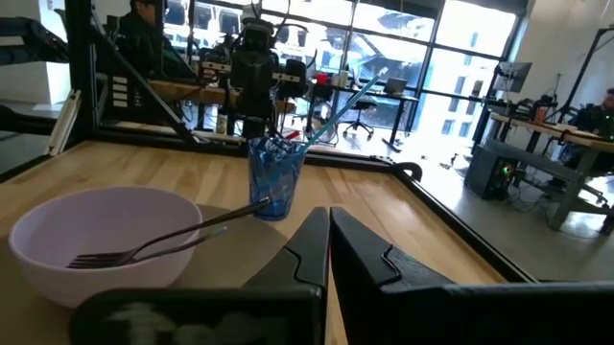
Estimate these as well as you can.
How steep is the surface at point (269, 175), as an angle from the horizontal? 83°
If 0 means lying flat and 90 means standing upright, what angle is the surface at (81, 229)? 67°
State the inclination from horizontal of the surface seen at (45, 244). 70°
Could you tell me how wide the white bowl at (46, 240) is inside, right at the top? 0.142 meters
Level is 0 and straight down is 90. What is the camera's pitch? 20°
